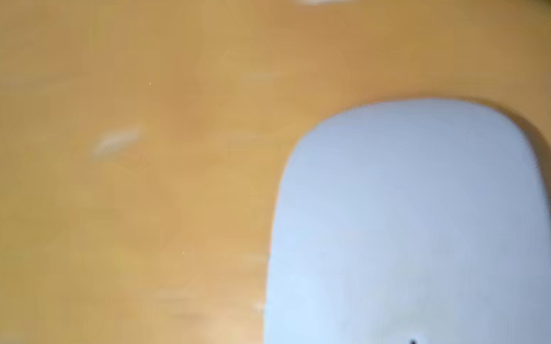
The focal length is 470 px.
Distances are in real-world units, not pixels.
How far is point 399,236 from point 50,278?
104 millimetres

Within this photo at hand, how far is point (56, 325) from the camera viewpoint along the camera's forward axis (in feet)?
0.47

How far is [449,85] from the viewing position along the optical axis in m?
0.11

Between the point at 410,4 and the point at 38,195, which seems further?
the point at 38,195

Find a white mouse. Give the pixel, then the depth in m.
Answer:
[421, 314], 0.075 m

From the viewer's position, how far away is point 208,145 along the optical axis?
0.450 feet

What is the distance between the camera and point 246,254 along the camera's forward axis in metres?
0.13

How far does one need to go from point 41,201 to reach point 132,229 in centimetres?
2.9

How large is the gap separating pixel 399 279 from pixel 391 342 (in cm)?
1.0

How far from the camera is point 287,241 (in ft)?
0.30

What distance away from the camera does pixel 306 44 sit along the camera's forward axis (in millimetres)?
133

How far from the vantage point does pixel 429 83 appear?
0.12 metres

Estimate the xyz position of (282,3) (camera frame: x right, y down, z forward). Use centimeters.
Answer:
(0.4, -4.2, 13.8)

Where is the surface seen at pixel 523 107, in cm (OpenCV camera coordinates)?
(6.0, -1.5, 10.5)

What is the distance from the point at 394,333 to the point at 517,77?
2.72 inches

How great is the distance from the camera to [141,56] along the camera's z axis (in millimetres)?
152

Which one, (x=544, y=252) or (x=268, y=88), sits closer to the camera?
(x=544, y=252)

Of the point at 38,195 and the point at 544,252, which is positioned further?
the point at 38,195
